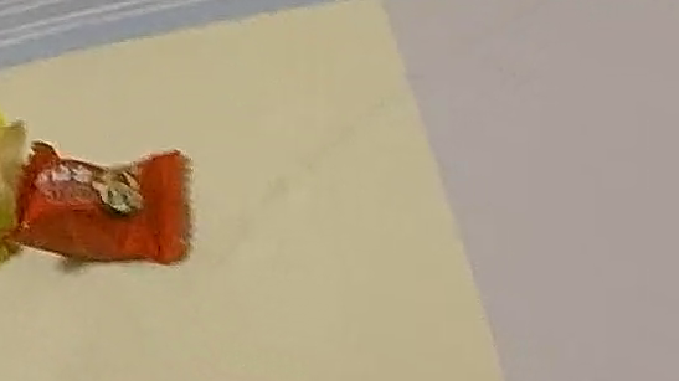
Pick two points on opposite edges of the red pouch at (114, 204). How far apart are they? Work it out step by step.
Physical span ≈ 3.9 cm
Edges: (17, 197), (188, 211)
Span in the image = √((188 − 17)² + (211 − 197)²) = 172 px
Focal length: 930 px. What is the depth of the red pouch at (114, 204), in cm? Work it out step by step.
Depth = focal length × physical span ÷ span in the image = 930 × 3.9 ÷ 172 = 21.1 cm
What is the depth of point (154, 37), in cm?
25.3
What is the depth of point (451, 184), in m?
0.21
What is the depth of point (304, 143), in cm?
22.1
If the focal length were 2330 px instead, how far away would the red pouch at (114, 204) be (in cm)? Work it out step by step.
Depth = focal length × physical span ÷ span in the image = 2330 × 3.9 ÷ 172 = 52.8 cm
